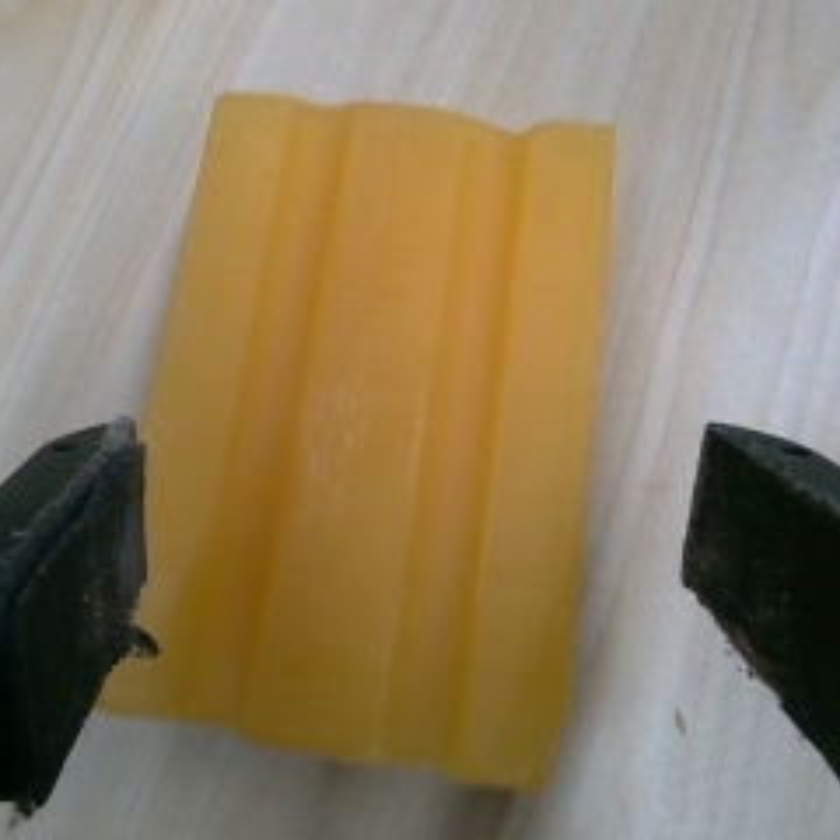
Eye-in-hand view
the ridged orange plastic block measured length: 10 centimetres
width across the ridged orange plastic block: 7 centimetres
